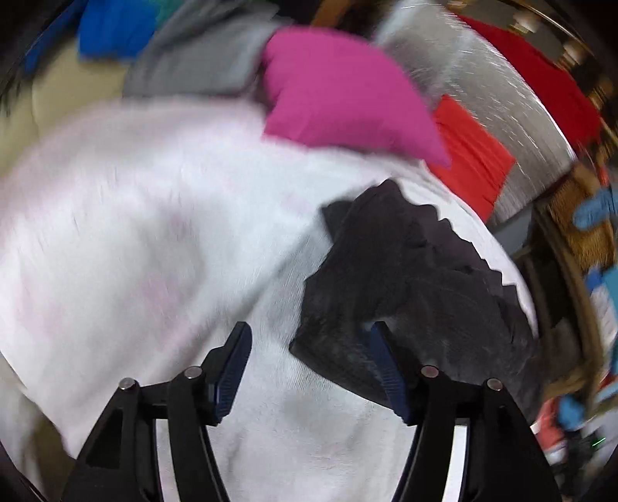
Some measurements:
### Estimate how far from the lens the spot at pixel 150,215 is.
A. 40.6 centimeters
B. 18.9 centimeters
B

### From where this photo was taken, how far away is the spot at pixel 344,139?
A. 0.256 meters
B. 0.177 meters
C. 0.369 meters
C

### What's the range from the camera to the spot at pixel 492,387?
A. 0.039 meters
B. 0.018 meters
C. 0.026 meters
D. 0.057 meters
D

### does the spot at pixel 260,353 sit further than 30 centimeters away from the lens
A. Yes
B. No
B

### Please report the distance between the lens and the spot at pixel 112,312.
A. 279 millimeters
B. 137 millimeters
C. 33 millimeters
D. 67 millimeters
B

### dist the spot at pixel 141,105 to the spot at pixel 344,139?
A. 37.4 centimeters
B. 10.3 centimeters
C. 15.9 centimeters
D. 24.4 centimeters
A

